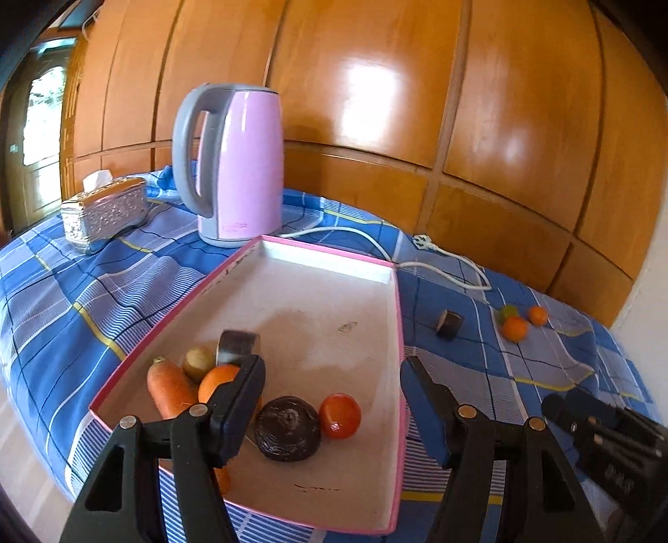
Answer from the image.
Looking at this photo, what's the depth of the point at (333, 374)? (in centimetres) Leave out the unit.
19.8
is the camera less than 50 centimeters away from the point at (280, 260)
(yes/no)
Yes.
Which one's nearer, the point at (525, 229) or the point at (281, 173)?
point at (281, 173)
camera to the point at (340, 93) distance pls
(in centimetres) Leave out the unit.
39.7
